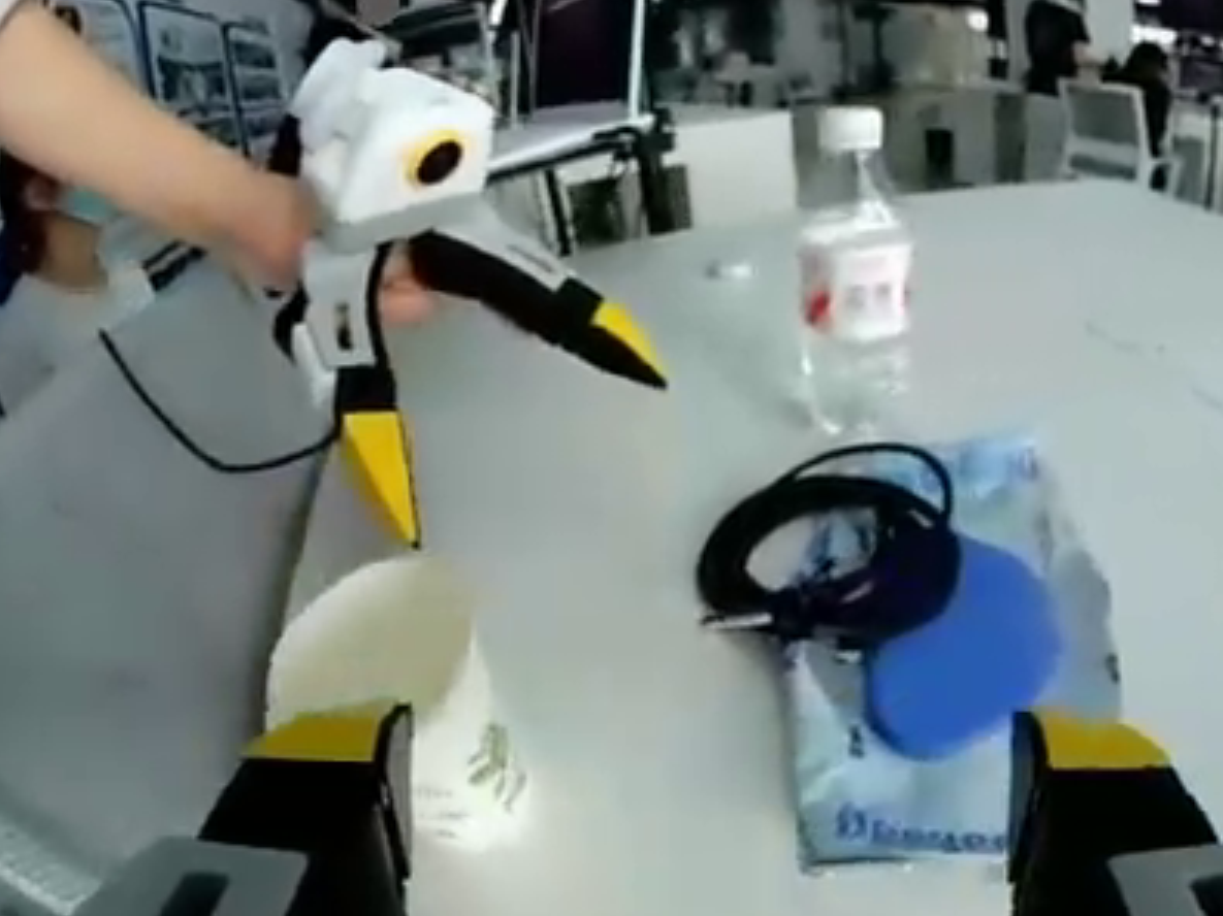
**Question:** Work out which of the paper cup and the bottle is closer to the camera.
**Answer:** For the paper cup versus the bottle, closer to the camera is the paper cup.

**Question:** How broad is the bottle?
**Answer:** A gripper closing on the bottle needs an opening of about 55 millimetres.

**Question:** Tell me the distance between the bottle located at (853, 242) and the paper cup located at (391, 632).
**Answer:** Going straight from the bottle located at (853, 242) to the paper cup located at (391, 632) covers 259 millimetres.

